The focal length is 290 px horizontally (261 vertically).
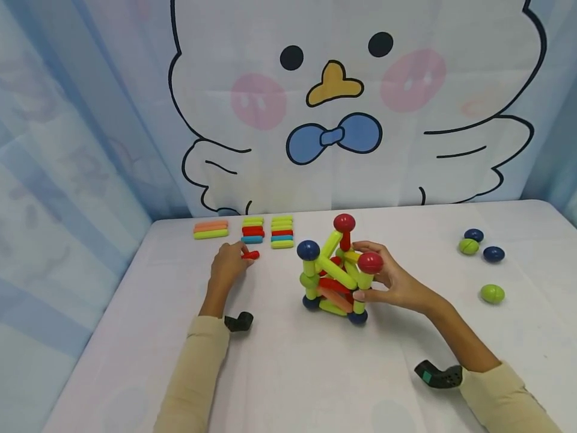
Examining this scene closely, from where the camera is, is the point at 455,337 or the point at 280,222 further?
the point at 280,222

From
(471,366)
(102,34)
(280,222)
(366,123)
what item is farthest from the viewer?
(280,222)

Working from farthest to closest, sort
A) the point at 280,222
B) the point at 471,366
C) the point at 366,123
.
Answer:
the point at 280,222 → the point at 366,123 → the point at 471,366

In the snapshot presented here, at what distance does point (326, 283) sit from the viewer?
0.490m

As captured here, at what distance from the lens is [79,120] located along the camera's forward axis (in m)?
0.544

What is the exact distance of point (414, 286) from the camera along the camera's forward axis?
0.448 m

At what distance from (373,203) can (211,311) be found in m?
0.499

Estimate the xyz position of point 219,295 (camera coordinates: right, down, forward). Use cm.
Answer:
(-12.2, 15.3, 50.6)

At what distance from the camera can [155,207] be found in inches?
32.12

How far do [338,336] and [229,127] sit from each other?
0.504 meters

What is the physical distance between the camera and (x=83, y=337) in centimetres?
51.9

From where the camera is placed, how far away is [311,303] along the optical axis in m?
0.551

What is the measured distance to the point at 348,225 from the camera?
1.556 feet

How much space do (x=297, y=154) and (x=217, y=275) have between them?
1.082ft

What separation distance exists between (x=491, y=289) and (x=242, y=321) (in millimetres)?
438

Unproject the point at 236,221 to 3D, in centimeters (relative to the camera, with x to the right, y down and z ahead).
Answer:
(-13.5, 1.4, 75.0)

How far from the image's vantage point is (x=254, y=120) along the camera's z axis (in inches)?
23.60

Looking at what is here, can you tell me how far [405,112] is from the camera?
603 mm

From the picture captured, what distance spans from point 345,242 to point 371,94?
33.3cm

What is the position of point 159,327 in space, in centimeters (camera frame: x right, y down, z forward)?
(-25.3, 24.1, 55.5)

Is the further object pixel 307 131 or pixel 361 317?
pixel 307 131

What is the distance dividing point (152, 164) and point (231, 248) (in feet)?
1.071
